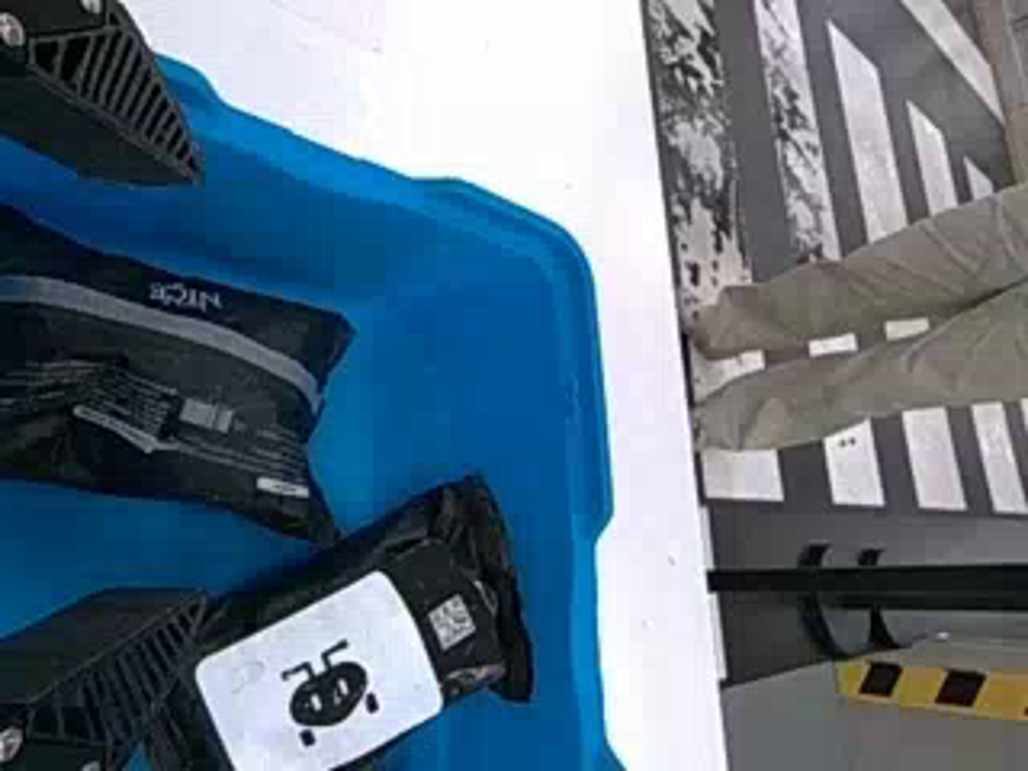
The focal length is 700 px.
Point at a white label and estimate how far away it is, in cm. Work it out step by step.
Position in the image: (319, 689)
Opposite edges: (223, 738), (418, 639)
Apparent span = sqrt((418 - 223)^2 + (738 - 639)^2) = 219 px
Actual span: about 6.5 cm
Depth = focal length * actual span / apparent span = 700 * 6.5 / 219 = 20.8 cm
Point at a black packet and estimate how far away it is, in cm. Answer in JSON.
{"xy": [130, 387], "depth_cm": 20.2}
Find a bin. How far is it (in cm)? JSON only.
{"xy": [457, 281], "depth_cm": 29.0}
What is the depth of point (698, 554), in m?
0.424
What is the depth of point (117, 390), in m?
0.200
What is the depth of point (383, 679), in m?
0.224
